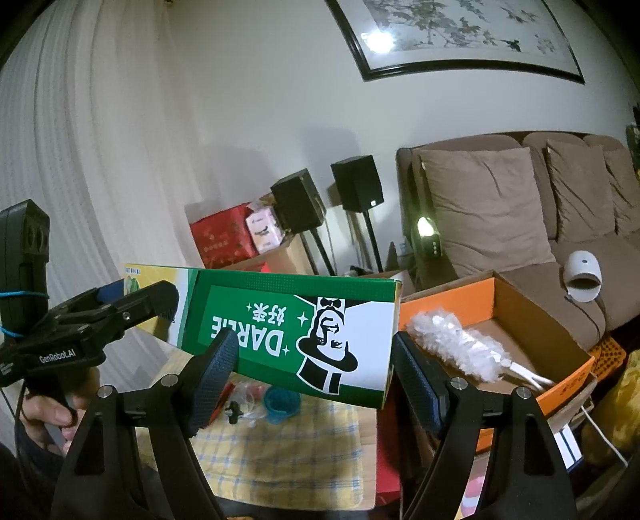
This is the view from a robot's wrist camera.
Operator: Farther one, the surface at 439,125 or the surface at 296,378?
Robot: the surface at 439,125
Operator: What distance is there between the surface at 296,378 and the surface at 165,83?
Robot: 137.4cm
Operator: Guess how far the surface at 198,410 is from the lens.
Robot: 6.8cm
Operator: Where along the depth axis is the surface at 475,133, counting from the camera?
Robot: 90.2cm
Operator: How far into the scene is the surface at 388,345, counting from the camera?
Robot: 9.1cm
Operator: How far into the scene is the surface at 165,83, counting from the camera?
Robot: 79.1cm
